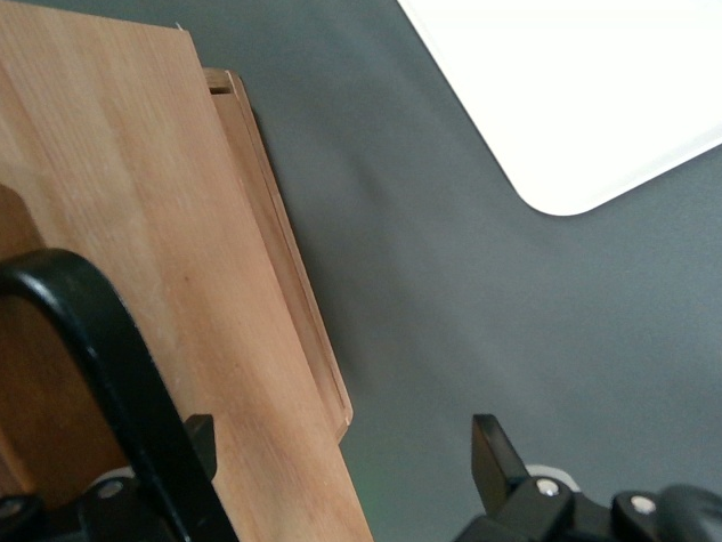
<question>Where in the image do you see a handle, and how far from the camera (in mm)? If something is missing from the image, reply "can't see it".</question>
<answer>column 111, row 353, 90 mm</answer>
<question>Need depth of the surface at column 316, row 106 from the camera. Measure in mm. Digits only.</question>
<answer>344</answer>
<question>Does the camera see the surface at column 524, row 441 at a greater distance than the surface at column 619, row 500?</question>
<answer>yes</answer>
